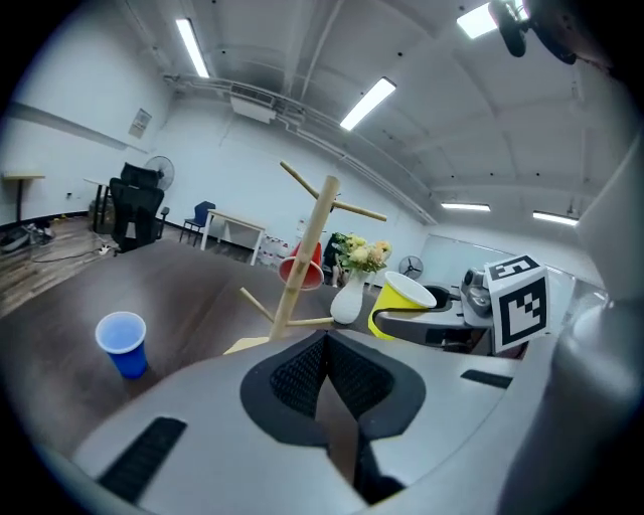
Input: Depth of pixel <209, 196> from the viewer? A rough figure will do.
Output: 2.6 m.
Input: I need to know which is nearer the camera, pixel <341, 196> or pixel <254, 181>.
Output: Pixel <254, 181>.
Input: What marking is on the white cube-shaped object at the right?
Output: It has black-and-white blocky square markers printed on its faces.
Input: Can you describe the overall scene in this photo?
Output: A robot gripper reaches over a dark table holding a wooden rack with pegs, a blue cup, a white vase of flowers and a yellow cup held by another gripper. A red cup hangs on the rack. Behind the table is a white-walled room with chairs, tables, fans and long ceiling lights.
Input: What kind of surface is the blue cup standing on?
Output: A dark brown tabletop
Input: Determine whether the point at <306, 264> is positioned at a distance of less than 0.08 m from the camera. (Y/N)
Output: N.
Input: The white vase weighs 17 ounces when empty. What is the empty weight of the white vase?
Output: The white vase weighs 17 ounces when empty.
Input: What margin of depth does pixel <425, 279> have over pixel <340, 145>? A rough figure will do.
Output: 1.1 m.
